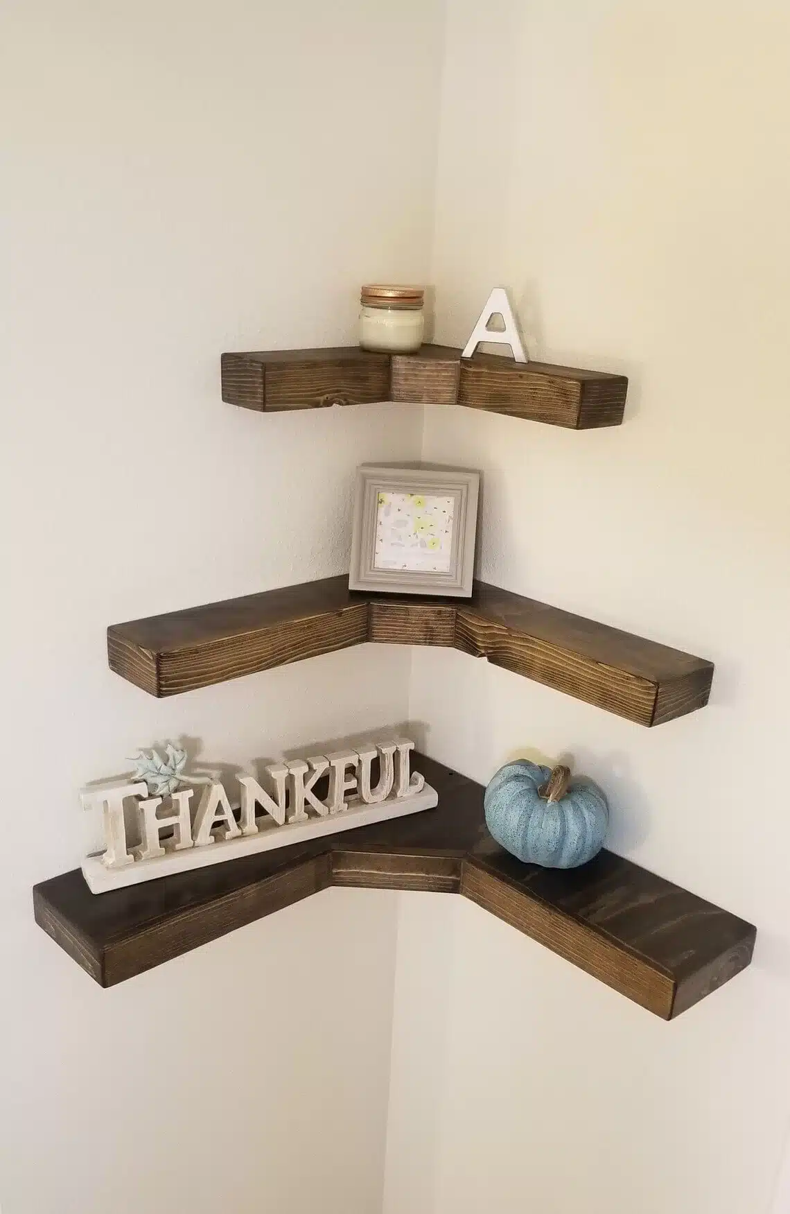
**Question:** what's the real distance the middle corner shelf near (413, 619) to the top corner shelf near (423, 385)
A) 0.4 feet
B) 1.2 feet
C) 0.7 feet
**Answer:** C

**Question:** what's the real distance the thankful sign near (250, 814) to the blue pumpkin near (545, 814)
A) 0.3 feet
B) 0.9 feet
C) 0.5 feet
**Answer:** B

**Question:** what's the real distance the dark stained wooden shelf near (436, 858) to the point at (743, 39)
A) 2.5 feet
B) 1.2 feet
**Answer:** A

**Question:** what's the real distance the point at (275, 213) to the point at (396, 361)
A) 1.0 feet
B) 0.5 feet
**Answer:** B

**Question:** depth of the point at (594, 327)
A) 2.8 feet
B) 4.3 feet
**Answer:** B

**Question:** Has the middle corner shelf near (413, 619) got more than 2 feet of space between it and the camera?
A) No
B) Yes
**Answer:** B

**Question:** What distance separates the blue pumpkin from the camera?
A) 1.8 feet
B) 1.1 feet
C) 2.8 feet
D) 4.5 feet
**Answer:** D

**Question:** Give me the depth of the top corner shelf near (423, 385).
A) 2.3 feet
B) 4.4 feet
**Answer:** B

